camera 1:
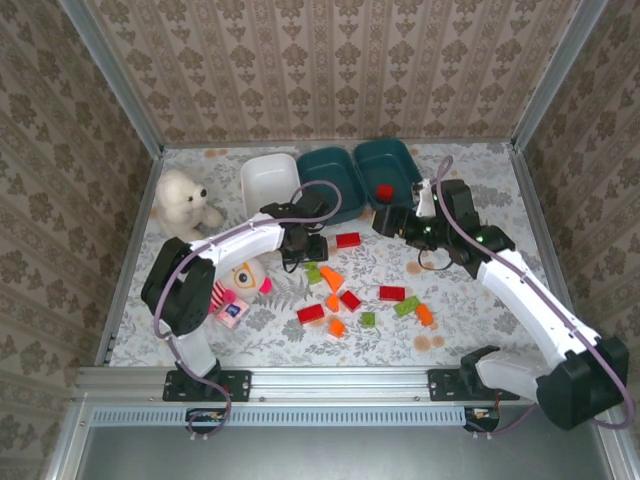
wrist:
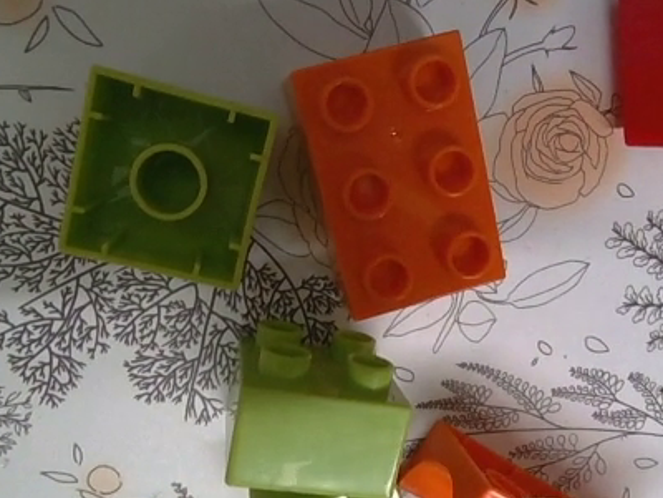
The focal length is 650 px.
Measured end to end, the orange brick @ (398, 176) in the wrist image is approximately 47 millimetres.
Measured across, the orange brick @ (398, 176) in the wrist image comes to 31 millimetres.
